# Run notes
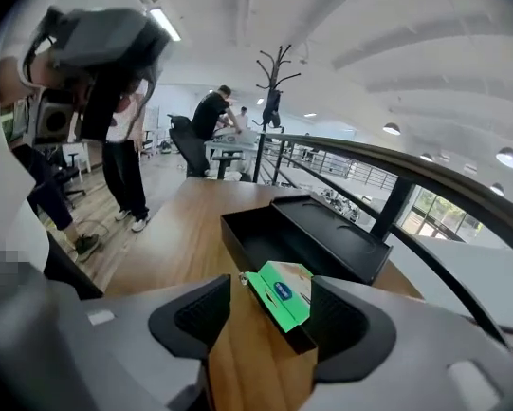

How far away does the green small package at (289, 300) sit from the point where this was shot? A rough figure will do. Close to 128 mm.
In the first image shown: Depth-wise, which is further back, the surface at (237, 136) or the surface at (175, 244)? The more distant is the surface at (237, 136).
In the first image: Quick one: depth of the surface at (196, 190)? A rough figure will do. Estimated at 489 mm.
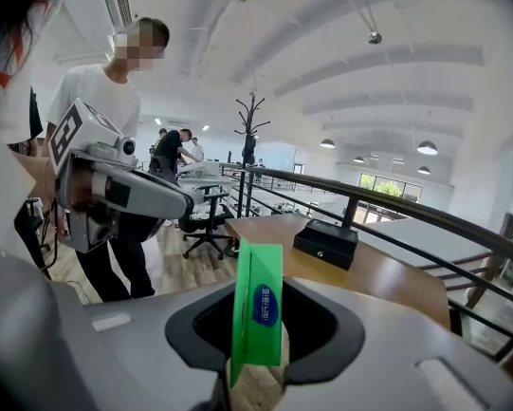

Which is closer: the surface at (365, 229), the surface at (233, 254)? Should be the surface at (365, 229).
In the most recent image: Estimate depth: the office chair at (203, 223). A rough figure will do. Somewhere near 1496 mm.
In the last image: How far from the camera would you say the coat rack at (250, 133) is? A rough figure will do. Approximately 1375 mm.
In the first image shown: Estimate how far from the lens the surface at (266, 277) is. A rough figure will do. The camera is 157 mm from the surface at (266, 277).
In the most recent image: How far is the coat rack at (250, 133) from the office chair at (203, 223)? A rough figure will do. Best guess: 1055 mm.
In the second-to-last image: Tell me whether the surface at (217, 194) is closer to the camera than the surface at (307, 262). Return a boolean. false
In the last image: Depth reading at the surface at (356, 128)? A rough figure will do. The depth is 4206 mm.
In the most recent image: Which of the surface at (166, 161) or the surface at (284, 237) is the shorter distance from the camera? Should be the surface at (284, 237).
